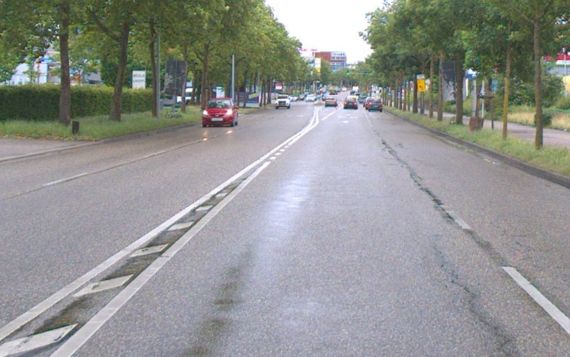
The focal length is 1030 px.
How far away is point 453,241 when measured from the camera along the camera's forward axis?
1129 centimetres

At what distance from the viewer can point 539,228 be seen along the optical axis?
12.8 meters

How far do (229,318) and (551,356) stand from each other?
7.09ft

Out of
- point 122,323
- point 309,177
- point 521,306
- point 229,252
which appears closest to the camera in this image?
point 122,323

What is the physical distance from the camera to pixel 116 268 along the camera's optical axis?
9371 millimetres

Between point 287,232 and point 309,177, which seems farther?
point 309,177

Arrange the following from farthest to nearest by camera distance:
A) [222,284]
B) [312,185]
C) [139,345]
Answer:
[312,185] → [222,284] → [139,345]

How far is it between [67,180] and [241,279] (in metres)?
10.8

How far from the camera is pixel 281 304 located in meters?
7.75

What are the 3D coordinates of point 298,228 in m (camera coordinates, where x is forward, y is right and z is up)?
(12.19, 0.16, -0.55)

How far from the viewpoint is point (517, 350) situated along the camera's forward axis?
6492 millimetres

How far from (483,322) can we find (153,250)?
4.03 meters

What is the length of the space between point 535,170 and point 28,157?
13.0 meters

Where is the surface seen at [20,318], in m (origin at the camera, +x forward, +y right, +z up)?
(7.19, -1.78, -0.89)

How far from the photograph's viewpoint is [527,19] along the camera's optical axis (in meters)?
30.1

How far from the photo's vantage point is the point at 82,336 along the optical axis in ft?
21.9

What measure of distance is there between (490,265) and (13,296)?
444cm

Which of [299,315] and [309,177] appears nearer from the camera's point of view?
[299,315]

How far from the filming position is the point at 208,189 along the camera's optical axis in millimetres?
16932

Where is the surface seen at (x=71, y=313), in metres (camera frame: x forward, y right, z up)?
(7.32, -1.47, -0.88)

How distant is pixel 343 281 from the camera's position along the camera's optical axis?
875 cm

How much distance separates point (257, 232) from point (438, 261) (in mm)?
2460

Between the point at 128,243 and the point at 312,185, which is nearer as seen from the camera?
the point at 128,243
